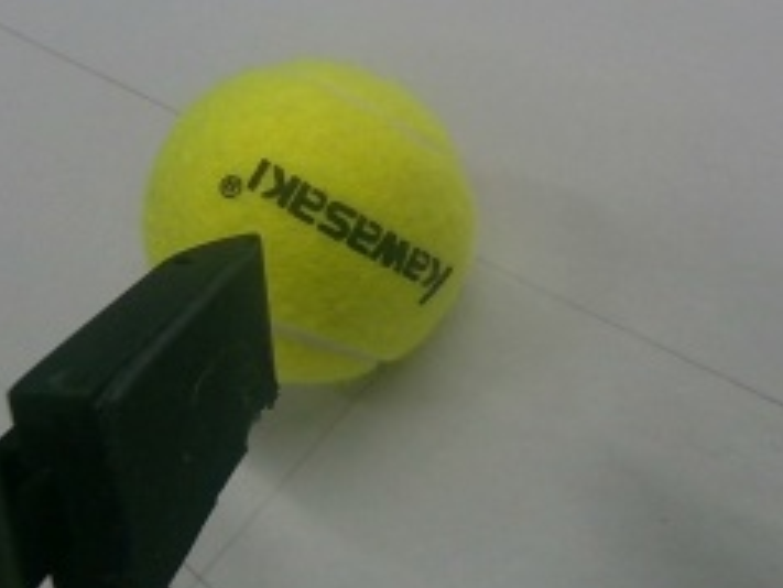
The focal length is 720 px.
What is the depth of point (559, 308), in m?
0.172
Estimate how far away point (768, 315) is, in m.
0.164
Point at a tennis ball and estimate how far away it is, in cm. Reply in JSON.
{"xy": [308, 160], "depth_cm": 12.5}
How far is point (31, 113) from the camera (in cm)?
25.4
